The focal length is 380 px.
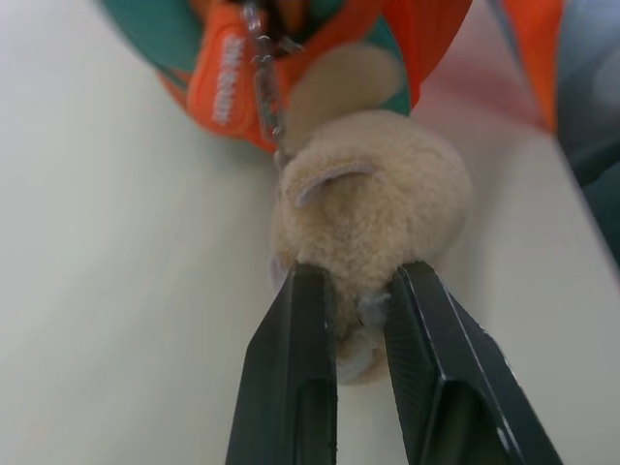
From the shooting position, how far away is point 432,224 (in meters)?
0.085

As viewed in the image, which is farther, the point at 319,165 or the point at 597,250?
the point at 597,250

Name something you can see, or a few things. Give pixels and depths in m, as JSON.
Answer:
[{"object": "plush ball", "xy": [379, 193], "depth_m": 0.085}]

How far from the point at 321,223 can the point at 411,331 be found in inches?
1.23

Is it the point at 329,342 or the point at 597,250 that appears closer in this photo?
the point at 329,342

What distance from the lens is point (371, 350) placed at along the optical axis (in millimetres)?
91

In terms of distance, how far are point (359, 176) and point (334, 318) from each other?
3.2 cm

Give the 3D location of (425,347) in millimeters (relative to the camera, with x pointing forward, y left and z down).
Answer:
(64, -19, 19)

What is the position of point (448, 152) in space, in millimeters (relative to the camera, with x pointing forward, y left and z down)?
(92, -33, -20)

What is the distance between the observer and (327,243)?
0.277ft

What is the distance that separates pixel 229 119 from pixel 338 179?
0.037 meters

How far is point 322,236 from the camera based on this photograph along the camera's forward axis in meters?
0.085

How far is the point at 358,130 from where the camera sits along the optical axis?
9.4 centimetres

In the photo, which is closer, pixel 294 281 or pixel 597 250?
pixel 294 281

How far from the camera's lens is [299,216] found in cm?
8.8

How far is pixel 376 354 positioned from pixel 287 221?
0.039 metres

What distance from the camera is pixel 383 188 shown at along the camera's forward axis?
0.085 meters

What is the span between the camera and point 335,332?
85 mm
